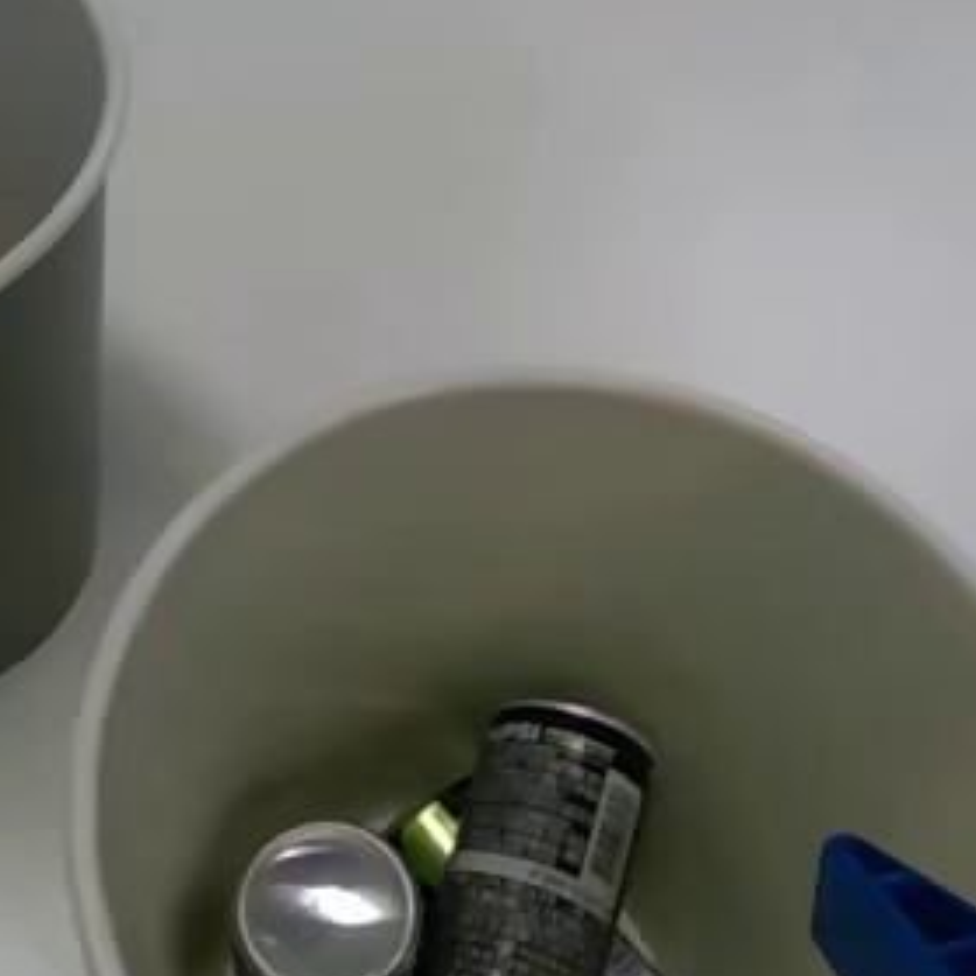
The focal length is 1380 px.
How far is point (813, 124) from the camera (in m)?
0.726
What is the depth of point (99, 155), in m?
0.360
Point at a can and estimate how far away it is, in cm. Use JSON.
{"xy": [323, 939], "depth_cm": 36.8}
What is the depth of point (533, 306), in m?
0.645
